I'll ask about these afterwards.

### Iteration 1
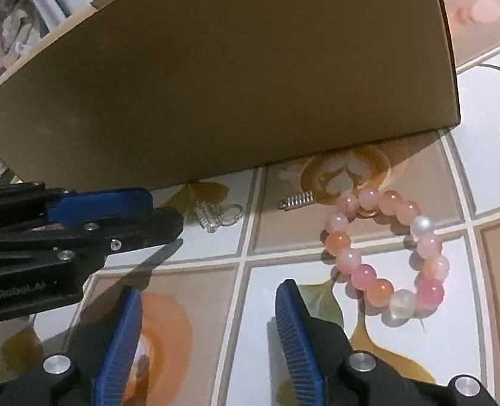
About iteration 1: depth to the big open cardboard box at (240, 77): 0.157 m.
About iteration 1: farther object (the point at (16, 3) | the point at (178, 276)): The point at (16, 3).

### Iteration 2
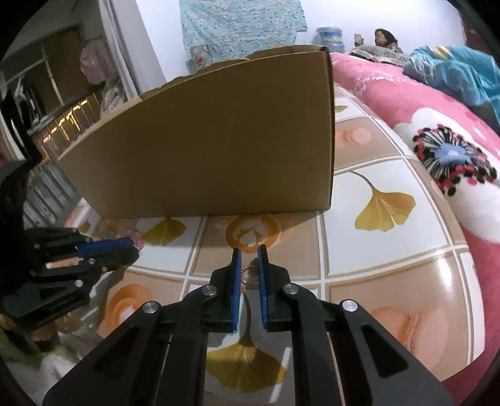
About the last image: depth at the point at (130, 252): 0.151 m.
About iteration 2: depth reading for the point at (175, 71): 1.533 m.
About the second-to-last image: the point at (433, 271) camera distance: 0.118 m.
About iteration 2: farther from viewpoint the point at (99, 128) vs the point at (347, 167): The point at (347, 167).
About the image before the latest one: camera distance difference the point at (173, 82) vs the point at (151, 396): 0.027 m.
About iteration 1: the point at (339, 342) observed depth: 0.088 m.
